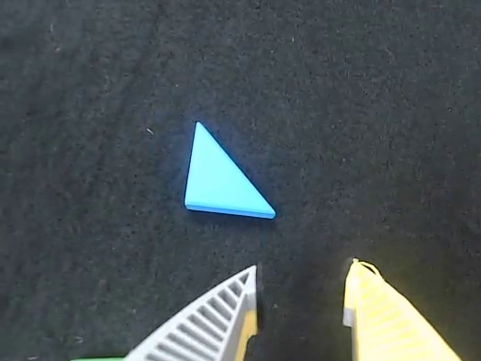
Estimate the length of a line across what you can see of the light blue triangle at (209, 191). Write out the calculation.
Real span ~ 2.5 cm
Edges: (188, 209), (238, 167)
Apparent span = sqrt((238 - 188)**2 + (209 - 167)**2) = 65 px
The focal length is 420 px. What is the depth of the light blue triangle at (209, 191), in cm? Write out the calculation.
Distance from the camera = focal length * real span / apparent span = 420 * 2.5 / 65 = 16.2 cm
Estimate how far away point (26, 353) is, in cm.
14.3
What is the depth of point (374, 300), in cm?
11.9
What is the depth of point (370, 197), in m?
0.17
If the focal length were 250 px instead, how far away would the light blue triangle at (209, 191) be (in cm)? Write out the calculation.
Distance from the camera = focal length * real span / apparent span = 250 * 2.5 / 65 = 9.6 cm
